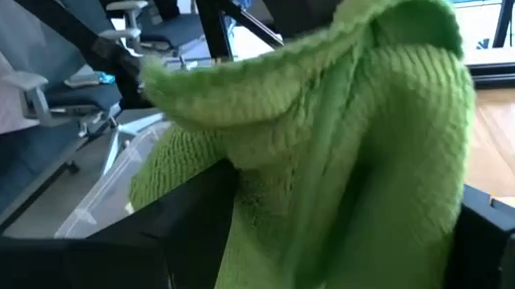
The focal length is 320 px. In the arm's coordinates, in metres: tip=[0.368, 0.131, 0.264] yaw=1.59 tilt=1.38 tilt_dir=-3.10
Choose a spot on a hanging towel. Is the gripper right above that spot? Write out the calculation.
Hanging towel: pixel (361, 137)
Spot straight below the gripper: (318, 172)
Error right in the image ≈ 0.012 m
Error up in the image ≈ -0.021 m (measured parallel to the ground, though from here the point appears above the landing spot)
Image right, in the arm's axes = (cos(yaw), sin(yaw)) = (cos(1.59), sin(1.59)) = (-0.019, 1.000)
Image up, in the arm's axes = (-sin(yaw), cos(yaw)) = (-1.000, -0.019)
Move = error right * image right + error up * image up = 0.012 * (-0.019, 1.000) + (-0.021) * (-1.000, -0.019) = (0.021, 0.012) m
Goal = tip + move = (0.368, 0.131) + (0.021, 0.012) = (0.389, 0.143) m
Distance to move = sqrt(0.021^2 + 0.012^2) = 0.024 m
Lined up (within 0.02 m)? 0.024 >= 0.02, so no
